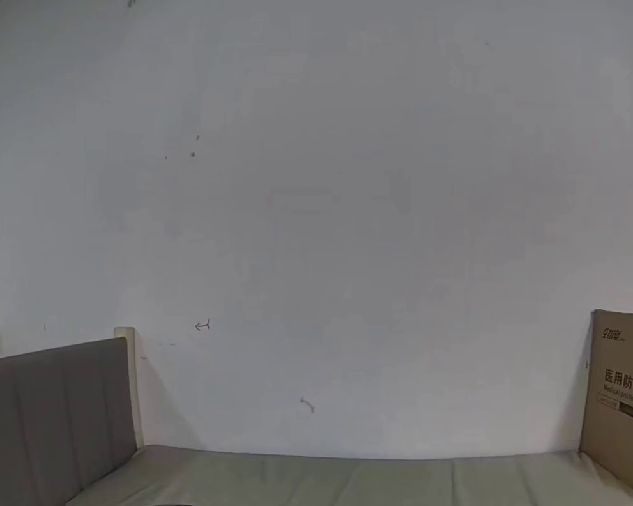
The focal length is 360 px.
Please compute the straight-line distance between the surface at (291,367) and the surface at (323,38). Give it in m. roughly 1.128 metres
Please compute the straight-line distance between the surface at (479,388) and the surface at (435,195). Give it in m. roughly 0.614 metres
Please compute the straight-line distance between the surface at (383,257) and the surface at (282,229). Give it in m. roughly 0.316 metres
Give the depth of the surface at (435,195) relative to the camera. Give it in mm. About 1071 millimetres from the camera.
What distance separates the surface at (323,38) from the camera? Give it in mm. Depth: 1208 millimetres.
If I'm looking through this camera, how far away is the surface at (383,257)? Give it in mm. I'd say 1065 millimetres.
